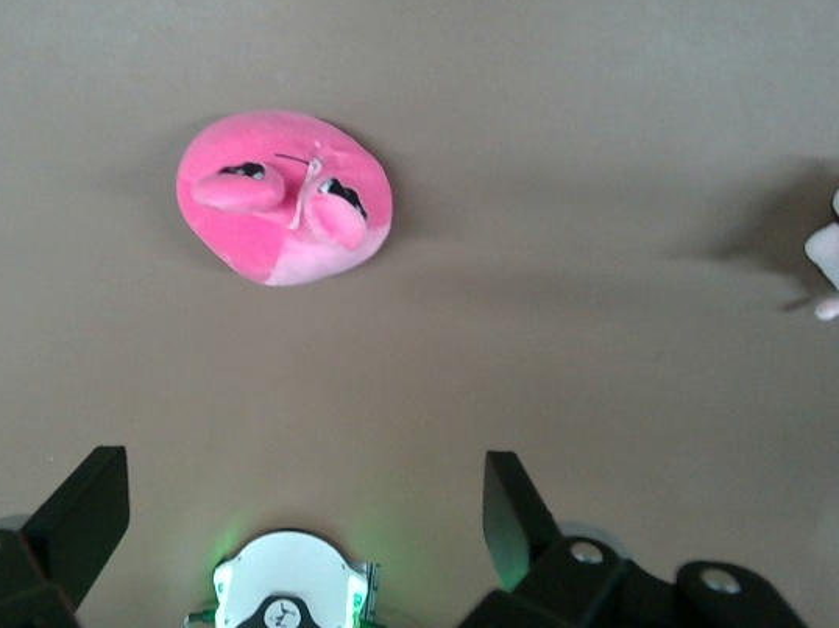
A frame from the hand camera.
Input: Should a claim that the pink toy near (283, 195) takes up more space than the ear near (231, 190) be corrected?
Output: no
Input: If a camera's view just spans the ear, would the pink toy at that same distance fit inside it too?
Output: no
Input: When the pink toy is dragged toward the photo's centre, which side of it leads, left or right?
Output: right
Input: If the image were rotated 180 degrees, which side would the ear be on, left or right?
Output: right
